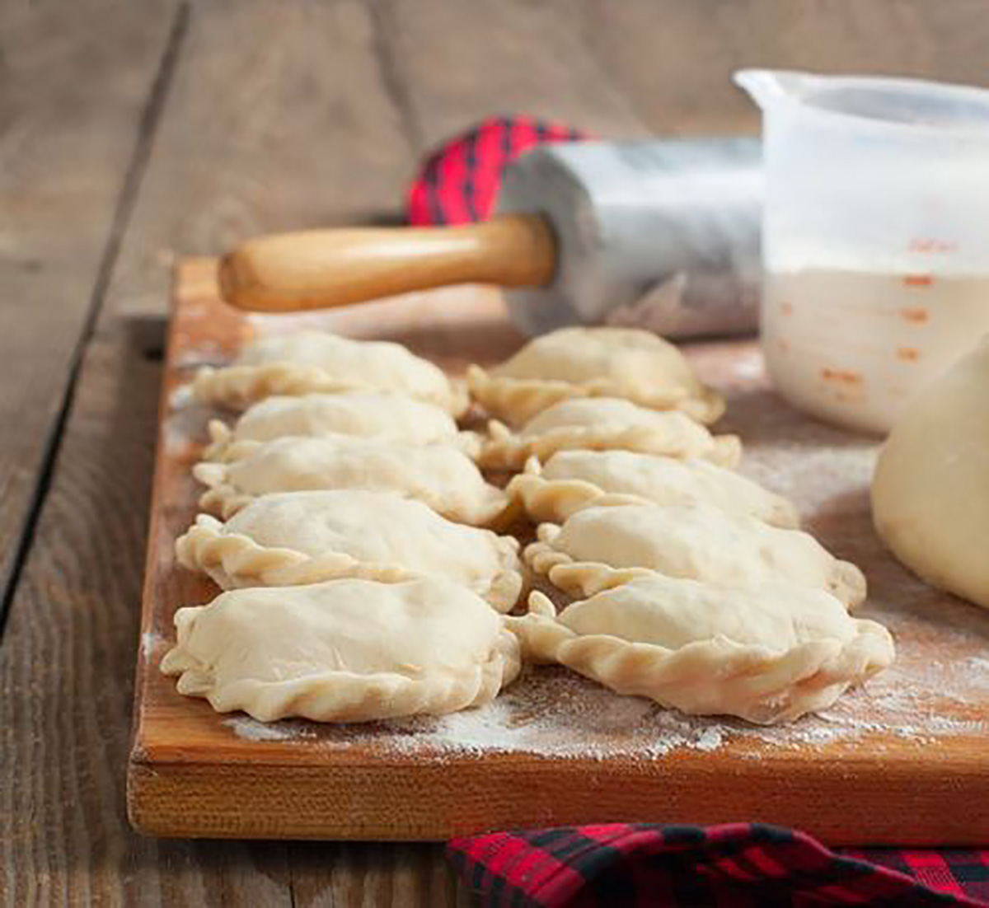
At full length, the uncooked dumpling at column 709, row 642 measures close to 0.100 meters.
The rolling pin lies at roughly 1.052 meters from the camera.
The uncooked dumpling at column 709, row 642 sits 0.724 meters from the camera.
The rolling pin is approximately 0.065 meters in width.
The vector from the uncooked dumpling at column 709, row 642 to the wooden rolling pin handle at column 386, row 262 has a length of 0.331 meters.
The wooden rolling pin handle sits 1.019 meters from the camera.
The overall length of the wooden rolling pin handle works out to 0.121 meters.
